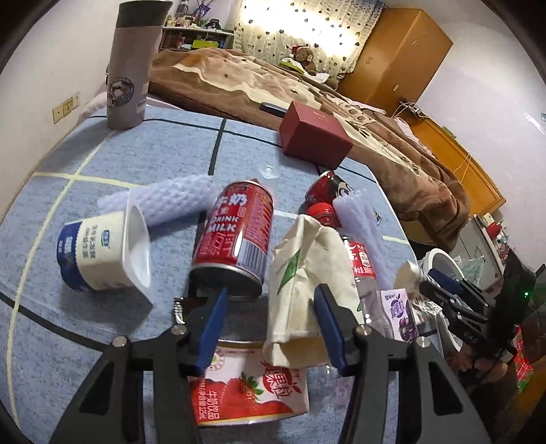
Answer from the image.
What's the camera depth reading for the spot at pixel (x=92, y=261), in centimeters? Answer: 8.6 centimetres
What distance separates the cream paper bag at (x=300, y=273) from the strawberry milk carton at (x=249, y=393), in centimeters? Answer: 7.4 centimetres
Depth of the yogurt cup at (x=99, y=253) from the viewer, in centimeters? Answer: 8.7 centimetres
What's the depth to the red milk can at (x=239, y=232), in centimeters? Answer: 13.2 centimetres
